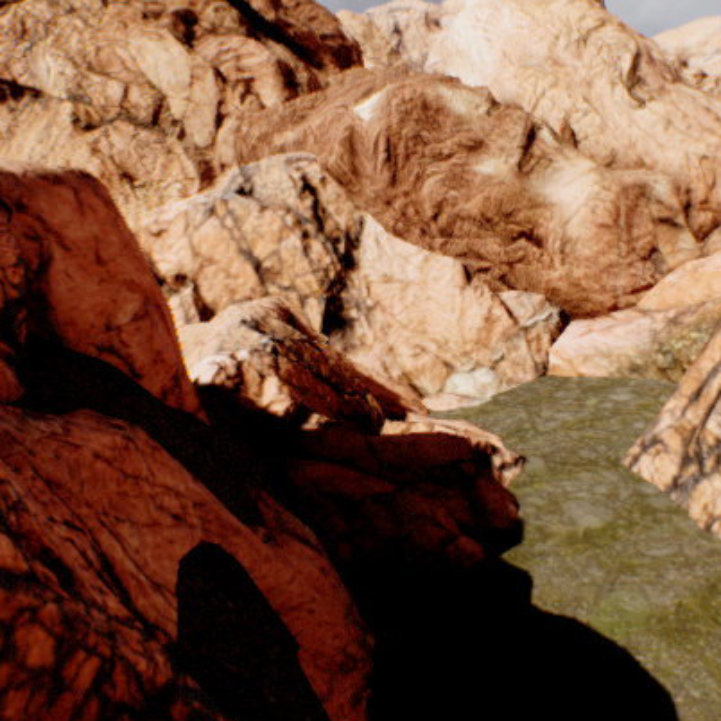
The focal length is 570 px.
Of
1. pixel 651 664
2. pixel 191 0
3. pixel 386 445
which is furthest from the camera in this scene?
pixel 191 0

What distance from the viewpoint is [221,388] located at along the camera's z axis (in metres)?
15.8

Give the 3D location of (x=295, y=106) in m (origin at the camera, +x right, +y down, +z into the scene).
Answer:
(-3.84, -15.56, 35.33)

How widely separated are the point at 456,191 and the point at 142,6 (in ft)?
87.0

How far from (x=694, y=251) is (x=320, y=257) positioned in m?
18.4

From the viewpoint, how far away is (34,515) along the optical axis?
4.02 metres

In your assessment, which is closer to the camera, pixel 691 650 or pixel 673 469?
pixel 691 650

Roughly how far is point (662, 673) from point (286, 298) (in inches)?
833

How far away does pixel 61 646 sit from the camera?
3.10 m

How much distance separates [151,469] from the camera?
7083mm

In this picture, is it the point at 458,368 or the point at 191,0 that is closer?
the point at 458,368

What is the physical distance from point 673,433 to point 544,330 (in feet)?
38.8

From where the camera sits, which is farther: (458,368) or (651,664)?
(458,368)

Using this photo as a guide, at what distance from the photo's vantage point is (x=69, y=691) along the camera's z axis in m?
3.09

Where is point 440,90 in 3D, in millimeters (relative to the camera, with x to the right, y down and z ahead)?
(3859, -12847, 26570)

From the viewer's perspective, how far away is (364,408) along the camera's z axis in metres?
19.5

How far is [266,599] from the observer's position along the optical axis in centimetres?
783

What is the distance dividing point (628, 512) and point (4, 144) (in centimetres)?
3706

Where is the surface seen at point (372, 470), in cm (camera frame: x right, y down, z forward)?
(39, 297, 1580)

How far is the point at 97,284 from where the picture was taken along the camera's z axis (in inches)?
356

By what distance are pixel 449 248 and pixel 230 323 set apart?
491 inches

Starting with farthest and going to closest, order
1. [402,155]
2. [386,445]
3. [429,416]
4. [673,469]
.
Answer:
[402,155], [429,416], [386,445], [673,469]

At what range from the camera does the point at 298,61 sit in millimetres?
43095
